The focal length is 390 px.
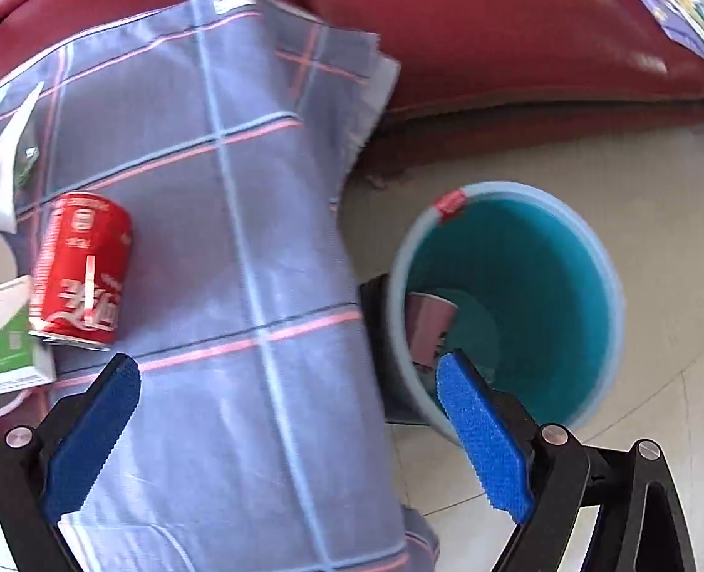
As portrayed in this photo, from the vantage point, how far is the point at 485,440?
86 millimetres

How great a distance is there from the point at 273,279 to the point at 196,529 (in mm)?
167

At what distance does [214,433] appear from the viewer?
0.206 m

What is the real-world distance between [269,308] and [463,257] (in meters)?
0.290

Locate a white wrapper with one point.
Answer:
(10, 173)

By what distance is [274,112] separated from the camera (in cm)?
26.8

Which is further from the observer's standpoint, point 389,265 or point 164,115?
point 389,265

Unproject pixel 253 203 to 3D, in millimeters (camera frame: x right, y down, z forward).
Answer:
(-65, -55, 247)

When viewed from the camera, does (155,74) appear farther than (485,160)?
No

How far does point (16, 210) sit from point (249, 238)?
0.742 ft

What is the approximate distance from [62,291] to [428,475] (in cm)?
66.6

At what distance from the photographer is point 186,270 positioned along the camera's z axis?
23.3cm

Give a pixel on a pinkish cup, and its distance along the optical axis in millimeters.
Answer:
[429, 321], 475 millimeters

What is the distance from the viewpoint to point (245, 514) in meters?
0.194

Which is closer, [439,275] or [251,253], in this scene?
[251,253]

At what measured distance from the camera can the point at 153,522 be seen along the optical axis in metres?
0.186

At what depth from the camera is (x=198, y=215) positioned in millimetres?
243

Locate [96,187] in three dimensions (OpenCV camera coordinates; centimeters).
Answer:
(-19.9, -7.5, 24.6)

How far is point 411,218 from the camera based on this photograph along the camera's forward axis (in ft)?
2.530
